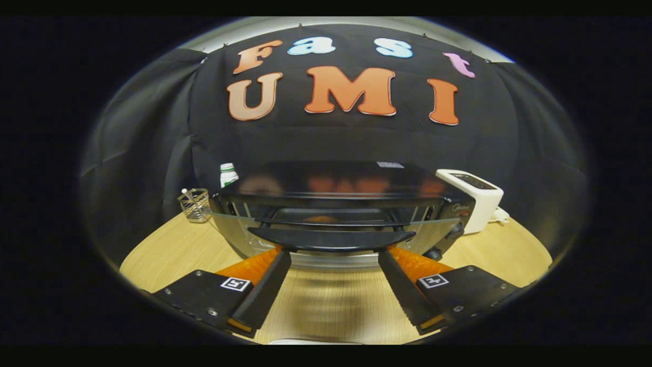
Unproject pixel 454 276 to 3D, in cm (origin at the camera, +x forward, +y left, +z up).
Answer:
(6.6, -7.3, -6.1)

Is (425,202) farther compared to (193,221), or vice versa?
(193,221)

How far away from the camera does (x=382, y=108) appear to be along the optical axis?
0.571m

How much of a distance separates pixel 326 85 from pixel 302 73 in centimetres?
11.4

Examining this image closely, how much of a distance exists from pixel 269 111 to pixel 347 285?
2.287 ft

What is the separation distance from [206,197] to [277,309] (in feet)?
1.480

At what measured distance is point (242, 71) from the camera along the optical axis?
0.543 metres

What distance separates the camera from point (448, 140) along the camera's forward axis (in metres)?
0.582

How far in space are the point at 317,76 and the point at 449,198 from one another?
62.3 cm

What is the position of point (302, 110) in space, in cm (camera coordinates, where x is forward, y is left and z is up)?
(60.9, 9.3, 31.6)

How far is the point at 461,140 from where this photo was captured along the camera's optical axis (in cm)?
56.8

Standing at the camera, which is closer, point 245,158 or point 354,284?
point 354,284

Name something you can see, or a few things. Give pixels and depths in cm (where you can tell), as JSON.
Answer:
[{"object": "white pop-up toaster", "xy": [476, 195], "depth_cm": 27.5}, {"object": "wire basket", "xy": [195, 205]}, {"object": "long dark handle", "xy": [332, 239]}, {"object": "white bottle", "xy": [227, 175], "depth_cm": 40.3}, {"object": "black toaster oven", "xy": [333, 178]}]

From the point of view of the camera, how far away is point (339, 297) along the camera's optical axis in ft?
0.686

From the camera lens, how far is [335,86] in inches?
21.69

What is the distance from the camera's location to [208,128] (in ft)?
2.264

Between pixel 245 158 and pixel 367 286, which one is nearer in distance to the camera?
pixel 367 286

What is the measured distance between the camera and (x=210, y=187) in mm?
838
